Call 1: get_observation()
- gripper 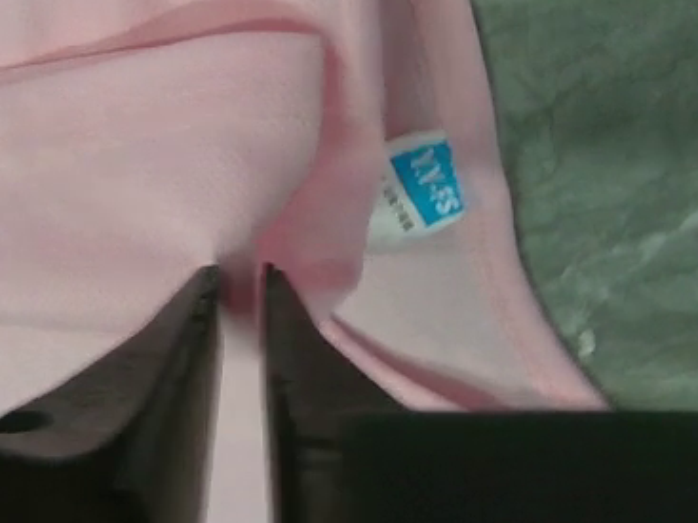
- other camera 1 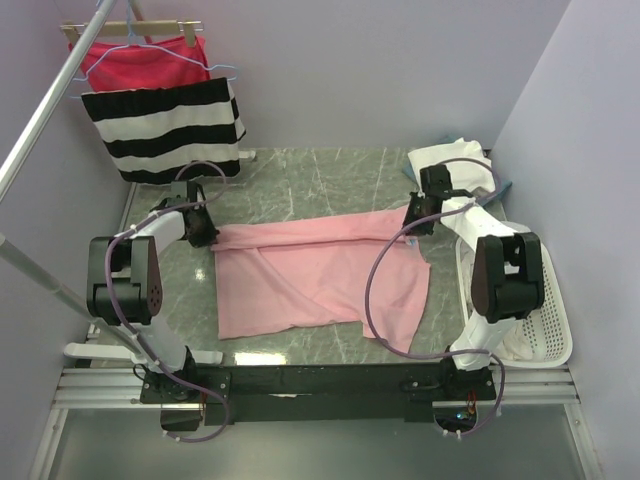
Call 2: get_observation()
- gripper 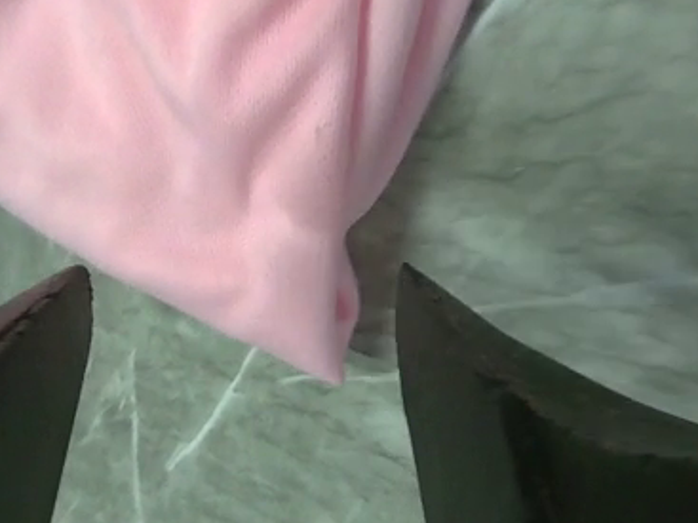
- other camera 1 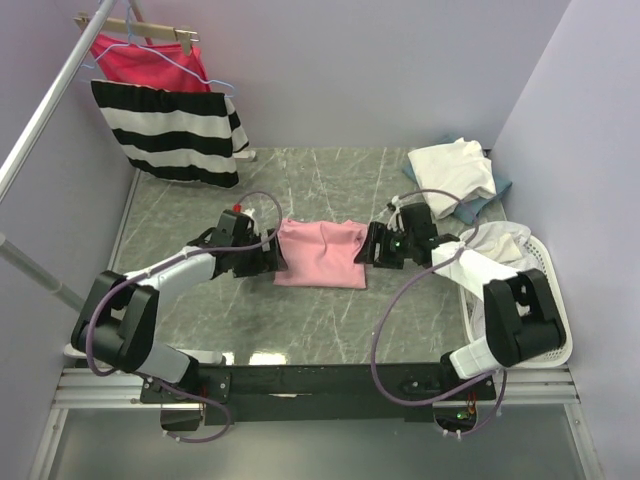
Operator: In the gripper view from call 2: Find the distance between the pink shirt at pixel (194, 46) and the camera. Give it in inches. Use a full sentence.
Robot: The distance from the camera to the pink shirt at pixel (194, 46) comes out to 6.7 inches.
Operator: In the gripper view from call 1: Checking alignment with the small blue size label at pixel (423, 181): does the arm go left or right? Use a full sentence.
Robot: With respect to the fingers, the small blue size label at pixel (423, 181) is located on the right.
